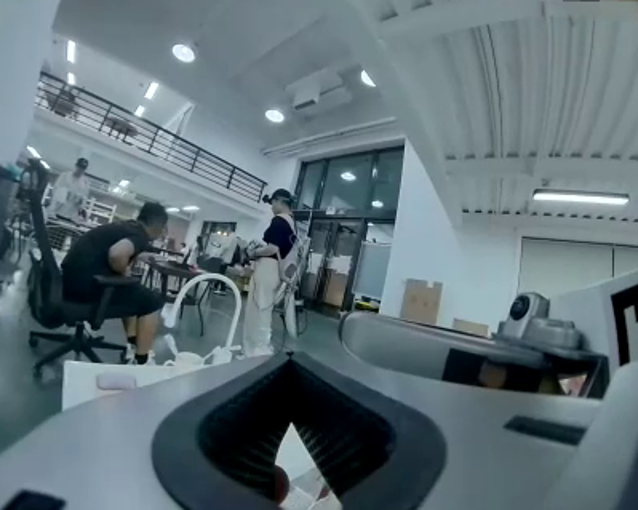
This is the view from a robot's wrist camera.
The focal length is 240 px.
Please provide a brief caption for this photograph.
Several people occupy a spacious indoor workspace with a railed upper level, seen past robotic equipment in the foreground.

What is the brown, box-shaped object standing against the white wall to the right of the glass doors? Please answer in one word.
Box

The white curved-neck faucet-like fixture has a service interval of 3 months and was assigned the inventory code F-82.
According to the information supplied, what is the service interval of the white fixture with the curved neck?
The service interval of the white fixture is 3 months.

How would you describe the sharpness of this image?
The image is somewhat soft, with little fine detail visible in the background.

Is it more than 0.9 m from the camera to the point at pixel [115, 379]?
Nope

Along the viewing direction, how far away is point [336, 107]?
~5.66 m

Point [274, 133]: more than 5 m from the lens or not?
Yep

